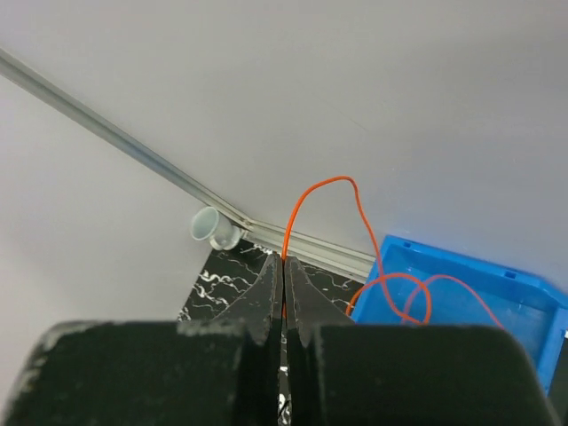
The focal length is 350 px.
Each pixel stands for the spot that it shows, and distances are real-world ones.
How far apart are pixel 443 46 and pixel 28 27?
0.446 metres

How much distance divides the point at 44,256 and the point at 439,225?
25.71 inches

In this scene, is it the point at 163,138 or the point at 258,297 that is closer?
the point at 258,297

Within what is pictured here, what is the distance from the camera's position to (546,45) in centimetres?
15.4

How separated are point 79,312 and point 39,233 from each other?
180 millimetres

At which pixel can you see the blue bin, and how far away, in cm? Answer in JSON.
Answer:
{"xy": [519, 306], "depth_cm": 49.6}

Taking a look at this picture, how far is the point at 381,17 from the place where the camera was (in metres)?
0.177

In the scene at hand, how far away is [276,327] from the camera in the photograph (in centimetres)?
7.8

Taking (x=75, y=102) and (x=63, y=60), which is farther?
(x=75, y=102)

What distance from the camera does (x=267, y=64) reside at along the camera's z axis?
0.258 m

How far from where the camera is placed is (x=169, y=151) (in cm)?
63.3

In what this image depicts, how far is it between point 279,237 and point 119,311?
383 mm

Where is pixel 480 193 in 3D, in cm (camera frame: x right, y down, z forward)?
(16.8, -2.1, 30.0)

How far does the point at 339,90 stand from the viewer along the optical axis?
24.9 centimetres

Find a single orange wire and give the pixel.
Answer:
[337, 179]

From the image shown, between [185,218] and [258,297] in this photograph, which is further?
[185,218]

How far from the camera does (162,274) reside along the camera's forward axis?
2.653ft

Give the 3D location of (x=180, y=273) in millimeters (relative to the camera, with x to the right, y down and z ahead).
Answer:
(-260, 139, 845)

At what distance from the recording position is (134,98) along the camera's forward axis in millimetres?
452
